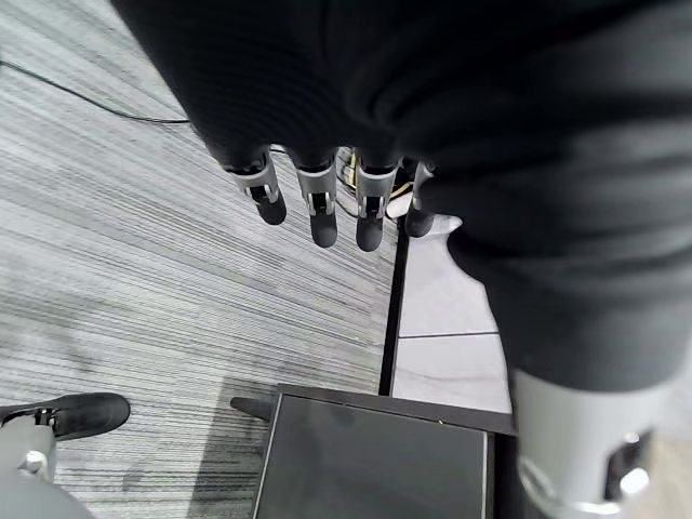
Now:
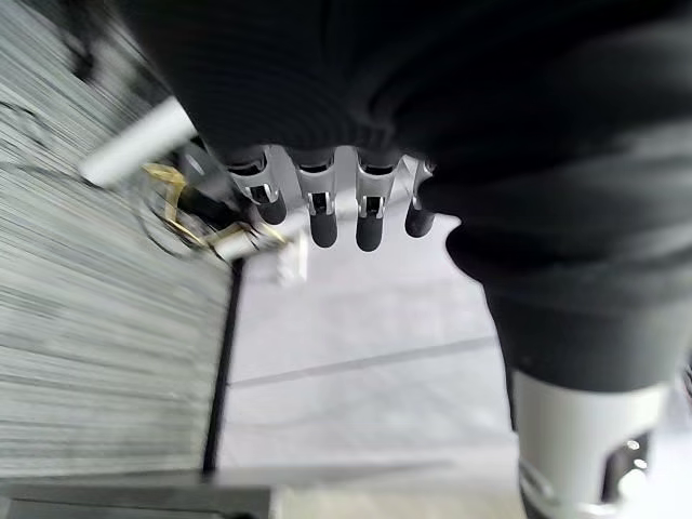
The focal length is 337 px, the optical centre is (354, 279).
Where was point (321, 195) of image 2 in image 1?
on the gripper
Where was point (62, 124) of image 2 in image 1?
hidden
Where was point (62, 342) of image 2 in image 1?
[285, 287]
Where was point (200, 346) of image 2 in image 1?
[375, 299]
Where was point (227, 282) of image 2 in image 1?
[394, 241]
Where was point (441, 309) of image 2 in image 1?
hidden
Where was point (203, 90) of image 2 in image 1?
on the gripper
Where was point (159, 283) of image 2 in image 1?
[345, 243]
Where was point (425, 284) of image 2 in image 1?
hidden
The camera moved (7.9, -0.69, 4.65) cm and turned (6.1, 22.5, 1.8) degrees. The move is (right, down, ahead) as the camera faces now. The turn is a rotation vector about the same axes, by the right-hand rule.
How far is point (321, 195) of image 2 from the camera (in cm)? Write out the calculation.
Same point in image 1: it moves with the camera, so can't triangulate
Depth by eye ≈ 15.2 cm
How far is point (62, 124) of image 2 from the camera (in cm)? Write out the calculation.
Same point in image 1: hidden, so can't triangulate
Depth by eye ≈ 66.8 cm
